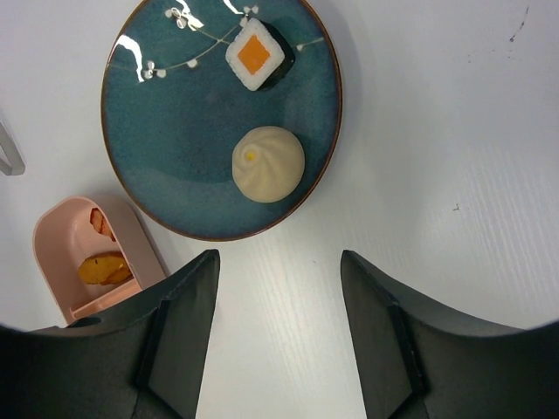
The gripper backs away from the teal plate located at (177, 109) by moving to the right.
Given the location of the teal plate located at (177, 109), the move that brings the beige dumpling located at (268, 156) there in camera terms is 8.4 cm left, 5.3 cm up and 6.1 cm forward.
